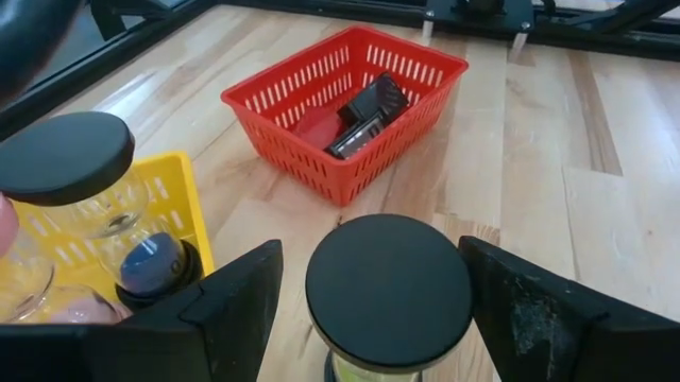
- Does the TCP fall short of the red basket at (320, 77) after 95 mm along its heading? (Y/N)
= Y
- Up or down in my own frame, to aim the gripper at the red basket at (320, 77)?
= up
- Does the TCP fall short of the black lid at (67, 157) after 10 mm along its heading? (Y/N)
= Y
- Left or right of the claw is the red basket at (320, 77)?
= left
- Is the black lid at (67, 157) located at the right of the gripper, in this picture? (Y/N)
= N
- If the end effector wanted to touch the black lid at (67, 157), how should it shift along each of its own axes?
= left: 110 mm / up: 26 mm / forward: 24 mm
